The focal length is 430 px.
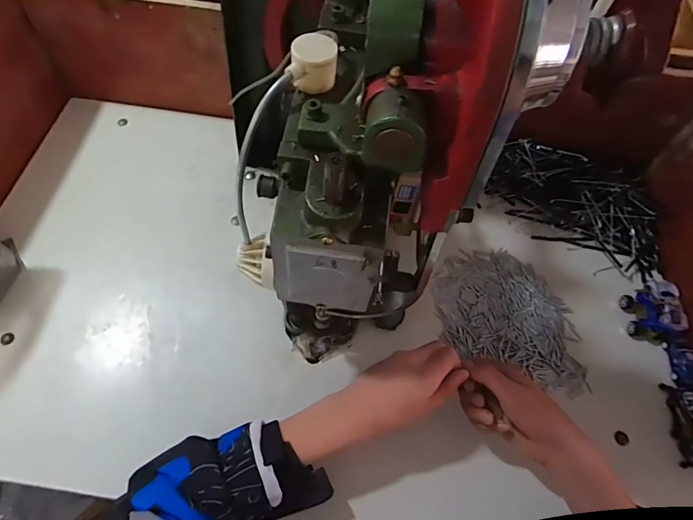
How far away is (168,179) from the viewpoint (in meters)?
0.655

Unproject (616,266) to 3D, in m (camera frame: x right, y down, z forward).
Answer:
(0.396, 0.010, 0.655)

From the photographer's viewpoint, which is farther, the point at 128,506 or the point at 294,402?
the point at 294,402

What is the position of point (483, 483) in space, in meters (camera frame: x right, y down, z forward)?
(0.158, 0.261, 0.508)

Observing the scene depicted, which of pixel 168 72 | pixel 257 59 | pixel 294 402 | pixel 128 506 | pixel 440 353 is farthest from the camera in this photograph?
pixel 168 72

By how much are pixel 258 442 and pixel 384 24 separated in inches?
14.48

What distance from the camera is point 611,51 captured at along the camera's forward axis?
0.242 meters

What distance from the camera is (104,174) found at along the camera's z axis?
64.4 cm

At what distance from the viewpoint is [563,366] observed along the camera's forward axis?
58.0 centimetres

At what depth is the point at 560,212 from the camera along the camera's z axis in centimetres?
67.9

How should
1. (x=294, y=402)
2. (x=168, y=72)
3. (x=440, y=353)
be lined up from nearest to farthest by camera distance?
(x=440, y=353)
(x=294, y=402)
(x=168, y=72)

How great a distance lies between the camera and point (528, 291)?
626 millimetres

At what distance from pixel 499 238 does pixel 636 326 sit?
8.38 inches

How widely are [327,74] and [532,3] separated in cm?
20.0

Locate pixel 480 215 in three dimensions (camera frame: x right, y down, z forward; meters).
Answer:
(0.208, -0.070, 0.684)

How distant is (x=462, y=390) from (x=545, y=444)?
0.092 metres

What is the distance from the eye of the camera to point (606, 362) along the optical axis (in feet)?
1.933

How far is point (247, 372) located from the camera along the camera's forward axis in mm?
538

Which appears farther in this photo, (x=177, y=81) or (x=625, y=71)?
(x=177, y=81)

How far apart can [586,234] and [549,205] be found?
0.069 metres

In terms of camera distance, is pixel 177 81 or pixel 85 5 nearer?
pixel 85 5

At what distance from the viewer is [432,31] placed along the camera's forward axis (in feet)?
0.782

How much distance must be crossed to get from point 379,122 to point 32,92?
68.4 cm
